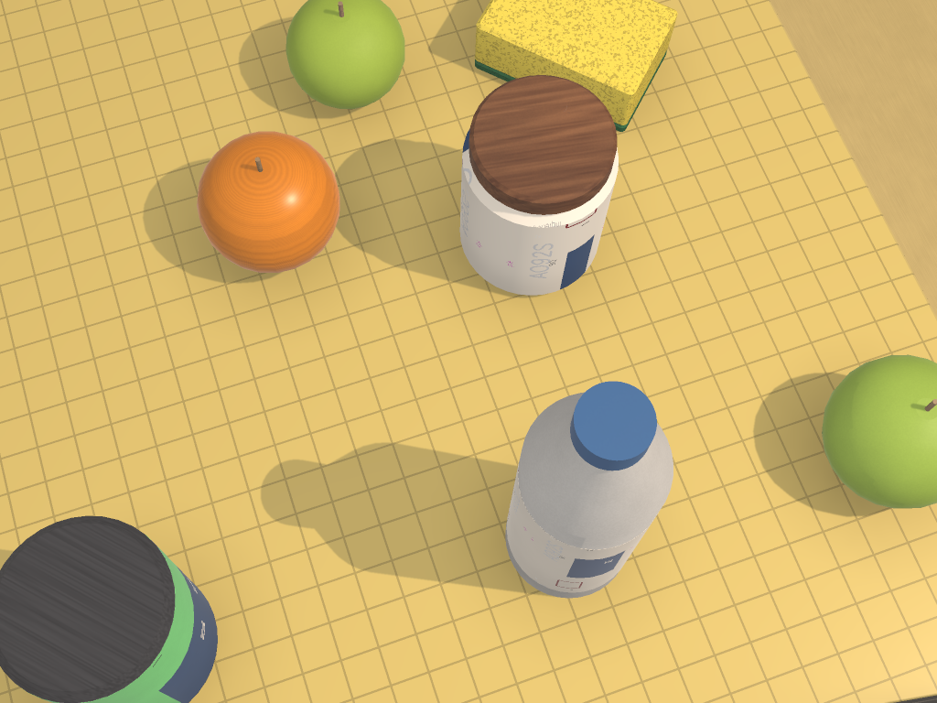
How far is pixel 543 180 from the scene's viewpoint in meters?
0.570

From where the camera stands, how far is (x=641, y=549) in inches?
24.15

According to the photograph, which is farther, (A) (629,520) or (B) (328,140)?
(B) (328,140)

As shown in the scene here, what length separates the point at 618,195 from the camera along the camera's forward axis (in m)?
0.686

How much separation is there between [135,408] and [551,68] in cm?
28.6

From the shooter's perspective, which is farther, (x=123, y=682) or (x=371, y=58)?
(x=371, y=58)

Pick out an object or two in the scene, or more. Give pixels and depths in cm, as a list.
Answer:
- jar [536, 183]: 56.9 cm
- bottle [586, 489]: 46.7 cm

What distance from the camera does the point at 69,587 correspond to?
0.492 meters

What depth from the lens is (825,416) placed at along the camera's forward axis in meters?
0.605

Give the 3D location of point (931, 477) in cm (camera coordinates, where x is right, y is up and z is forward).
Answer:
(21.3, -5.8, 57.1)

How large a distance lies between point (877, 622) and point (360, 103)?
37.8cm

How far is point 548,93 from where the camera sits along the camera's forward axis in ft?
1.925

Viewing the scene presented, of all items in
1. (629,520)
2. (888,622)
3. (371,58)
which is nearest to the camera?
(629,520)

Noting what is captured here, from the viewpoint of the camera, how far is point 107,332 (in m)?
0.650

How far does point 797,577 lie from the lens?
2.002 ft

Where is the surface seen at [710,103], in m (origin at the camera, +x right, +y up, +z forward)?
(0.138, 0.141, 0.709)

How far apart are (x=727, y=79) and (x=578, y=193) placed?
0.196 m

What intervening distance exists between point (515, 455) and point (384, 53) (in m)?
0.224
